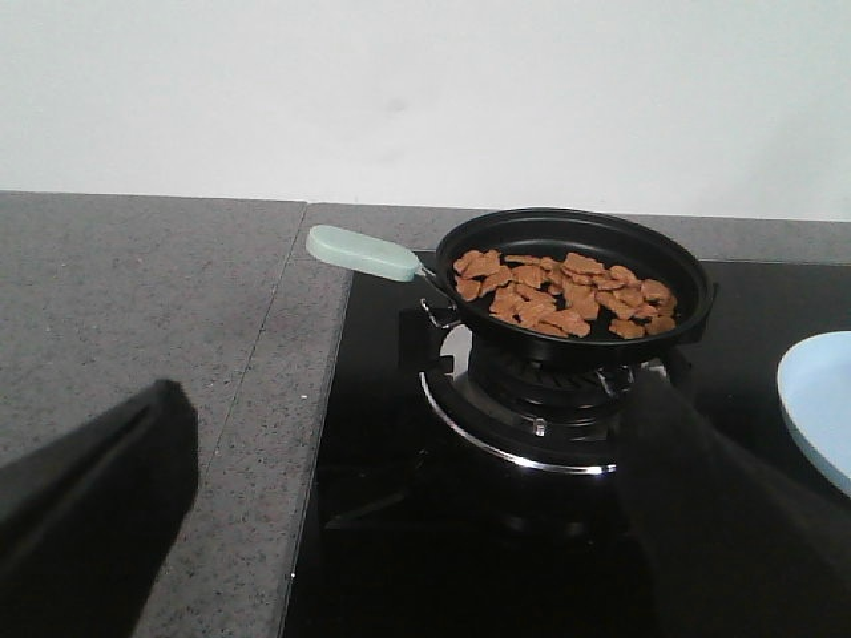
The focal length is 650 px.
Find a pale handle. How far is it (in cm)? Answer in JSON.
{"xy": [338, 246], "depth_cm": 35.2}
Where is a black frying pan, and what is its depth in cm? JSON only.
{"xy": [527, 231], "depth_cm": 47.0}
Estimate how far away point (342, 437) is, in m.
0.389
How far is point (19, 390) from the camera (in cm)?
42.0
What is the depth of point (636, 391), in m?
0.106
